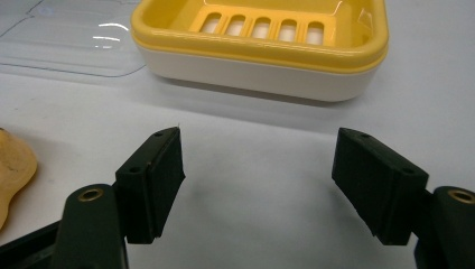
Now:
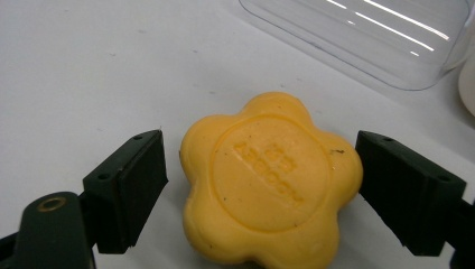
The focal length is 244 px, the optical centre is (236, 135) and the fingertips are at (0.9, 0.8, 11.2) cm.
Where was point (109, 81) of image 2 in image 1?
out of view
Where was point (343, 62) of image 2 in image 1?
[68, 72]
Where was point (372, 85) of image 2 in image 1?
[93, 82]
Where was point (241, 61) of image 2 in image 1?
out of view
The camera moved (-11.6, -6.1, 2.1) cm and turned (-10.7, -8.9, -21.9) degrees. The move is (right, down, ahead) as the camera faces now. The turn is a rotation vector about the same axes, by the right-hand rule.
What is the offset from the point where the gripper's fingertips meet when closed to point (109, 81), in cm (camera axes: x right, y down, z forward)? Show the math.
Match in image 1: out of view, so can't triangulate
Depth by eye ~ 13.3 cm
Right of the camera = (x - centre x) * depth / focal length = (109 - 236) * 13.3 / 244 = -6.9 cm
Down from the camera = (y - centre y) * depth / focal length = (81 - 135) * 13.3 / 244 = -2.9 cm
Offset = (right, down, depth) - fingertips = (-6.9, -2.9, 13.3) - (0.9, 0.8, 11.2) = (-7.8, -3.7, 2.1) cm
Between the fingers? no
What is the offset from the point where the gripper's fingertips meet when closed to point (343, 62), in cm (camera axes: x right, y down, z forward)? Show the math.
Match in image 1: (68, 72)
Lens distortion: small
With the camera's turn undone = (68, 72) rotated by (10.7, 8.9, 21.9) degrees = (149, -24)
Parallax in x = 149 - 343 = -194 px
Pixels from centre = 149 - 236 = -87 px
Depth = (focal length * move right - pixels from centre * move ahead) / parallax = (244 * (-11.6) - (-87) * 2.1) / (-194) = (-2830.4 - (-182.7)) / (-194) = -2647.7 / (-194) = 13.6 cm
Right of the camera = (x - centre x) * depth / focal length = (343 - 236) * 13.6 / 244 = 6.0 cm
Down from the camera = (y - centre y) * depth / focal length = (62 - 135) * 13.6 / 244 = -4.1 cm
Offset = (right, down, depth) - fingertips = (6.0, -4.1, 13.6) - (0.9, 0.8, 11.2) = (5.1, -4.9, 2.4) cm
Between the fingers? no
